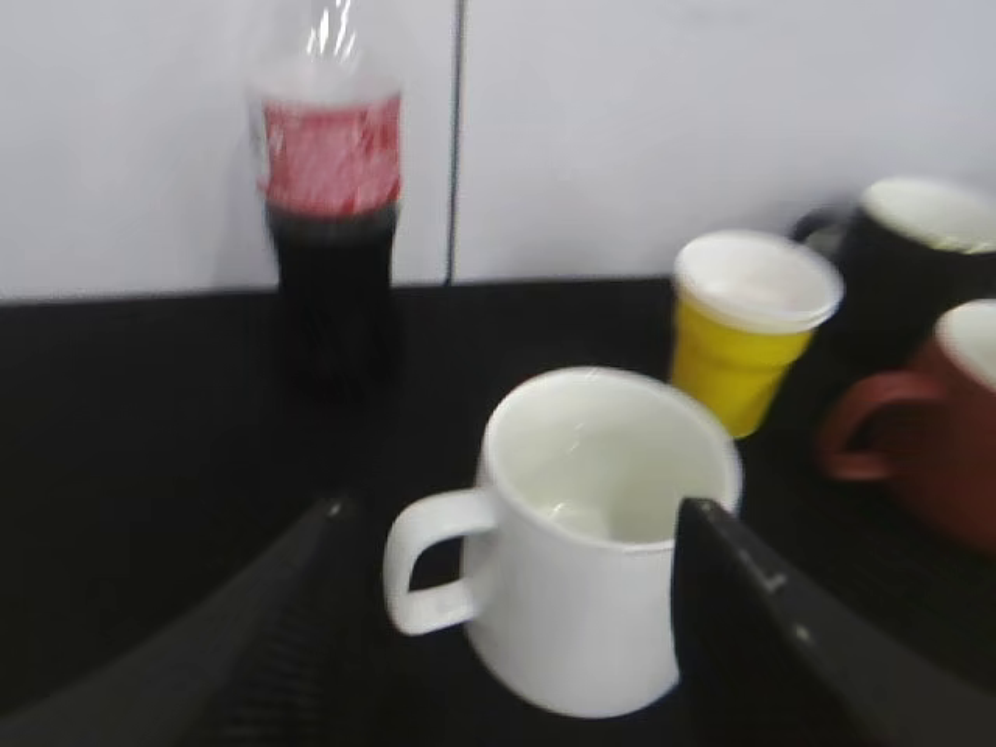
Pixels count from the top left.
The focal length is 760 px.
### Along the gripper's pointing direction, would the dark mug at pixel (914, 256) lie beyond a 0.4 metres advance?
No.

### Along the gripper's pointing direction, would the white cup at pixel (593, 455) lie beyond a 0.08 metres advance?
Yes.

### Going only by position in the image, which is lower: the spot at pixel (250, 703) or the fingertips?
The spot at pixel (250, 703) is lower in the image.

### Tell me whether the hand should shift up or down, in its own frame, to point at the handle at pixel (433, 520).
In the tool frame, pointing straight at the handle at pixel (433, 520) requires the gripper to move down.

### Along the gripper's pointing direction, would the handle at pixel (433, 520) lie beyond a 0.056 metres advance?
Yes.

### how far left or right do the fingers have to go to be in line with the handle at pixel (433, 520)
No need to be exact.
Should be 2 centimetres to the left.

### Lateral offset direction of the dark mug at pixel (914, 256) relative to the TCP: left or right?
Right for the dark mug at pixel (914, 256).

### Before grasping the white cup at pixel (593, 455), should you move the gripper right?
Yes.

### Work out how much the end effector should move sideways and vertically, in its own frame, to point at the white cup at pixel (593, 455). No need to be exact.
The gripper should go 3 centimetres to the right and 6 centimetres down.

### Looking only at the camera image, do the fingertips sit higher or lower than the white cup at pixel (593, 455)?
The fingertips are lower in the camera image.

